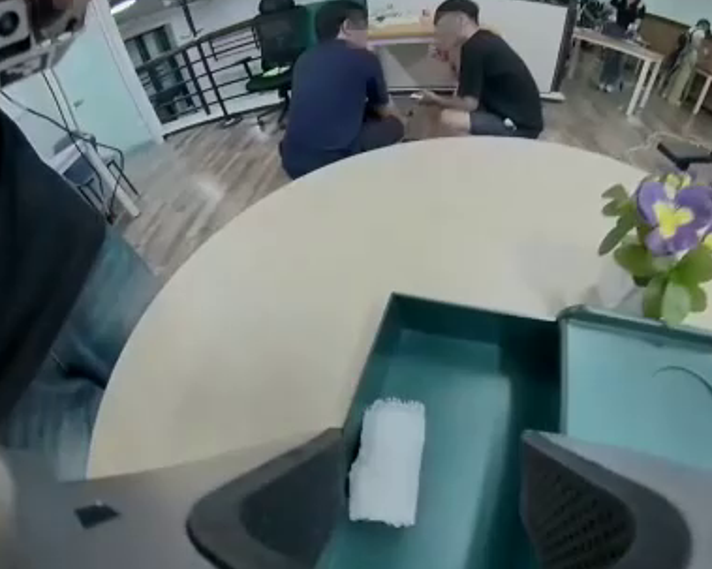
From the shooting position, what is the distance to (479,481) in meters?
0.158

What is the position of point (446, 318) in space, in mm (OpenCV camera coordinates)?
(67, 26, 205)

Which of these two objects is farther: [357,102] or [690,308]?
[357,102]

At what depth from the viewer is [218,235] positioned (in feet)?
1.288

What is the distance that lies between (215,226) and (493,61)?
70.25 inches

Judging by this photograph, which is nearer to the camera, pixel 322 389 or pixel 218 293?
pixel 322 389

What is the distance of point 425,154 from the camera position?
42.2cm

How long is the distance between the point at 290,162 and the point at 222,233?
2.951 ft

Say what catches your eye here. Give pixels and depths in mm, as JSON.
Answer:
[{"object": "small white roll", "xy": [384, 461], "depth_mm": 157}, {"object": "open teal box", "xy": [472, 384], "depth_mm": 199}]

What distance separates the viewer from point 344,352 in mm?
254

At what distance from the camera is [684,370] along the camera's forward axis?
102 mm

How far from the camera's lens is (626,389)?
0.114 meters

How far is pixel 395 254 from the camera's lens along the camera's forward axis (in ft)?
1.013

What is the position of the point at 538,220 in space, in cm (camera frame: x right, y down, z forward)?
(22.2, -8.3, 29.9)

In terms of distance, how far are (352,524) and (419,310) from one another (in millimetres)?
164

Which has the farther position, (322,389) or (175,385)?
(175,385)

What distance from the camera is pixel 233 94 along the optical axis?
2.851 m

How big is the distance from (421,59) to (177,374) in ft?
9.734
